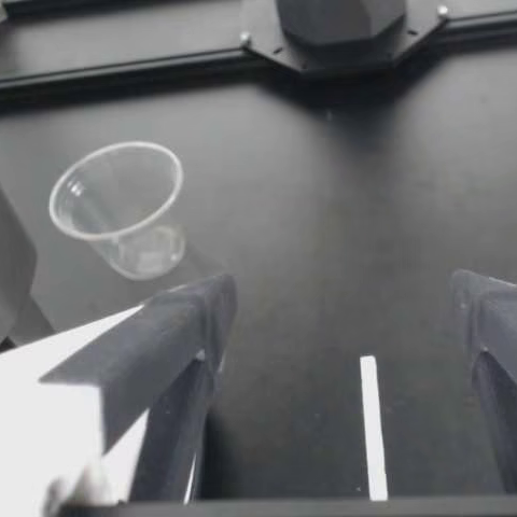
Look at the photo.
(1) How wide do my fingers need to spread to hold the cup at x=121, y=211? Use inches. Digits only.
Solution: 3.2
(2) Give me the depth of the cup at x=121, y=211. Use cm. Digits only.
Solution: 53.8
